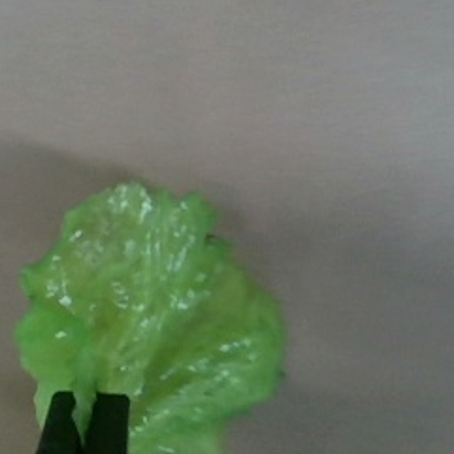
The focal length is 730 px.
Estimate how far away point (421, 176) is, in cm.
21.4
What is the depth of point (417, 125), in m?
0.211
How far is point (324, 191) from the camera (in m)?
0.214
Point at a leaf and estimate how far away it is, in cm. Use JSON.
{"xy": [155, 328], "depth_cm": 18.6}
